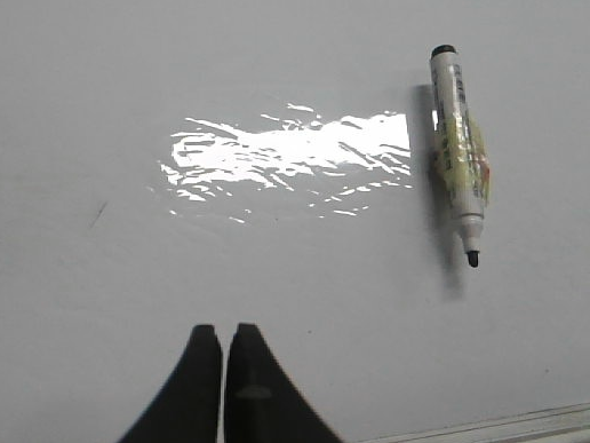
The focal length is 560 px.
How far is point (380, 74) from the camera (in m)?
0.34
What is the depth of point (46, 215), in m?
0.28
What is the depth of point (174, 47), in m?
0.34
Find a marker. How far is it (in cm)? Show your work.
Pixel: (461, 159)
Endpoints: (436, 161), (483, 150)
Apparent span = sqrt((483 - 436)^2 + (161 - 150)^2) = 48 px
Real span ≈ 2.5 cm
Depth = focal length * real span / apparent span = 560 * 2.5 / 48 = 29.2 cm
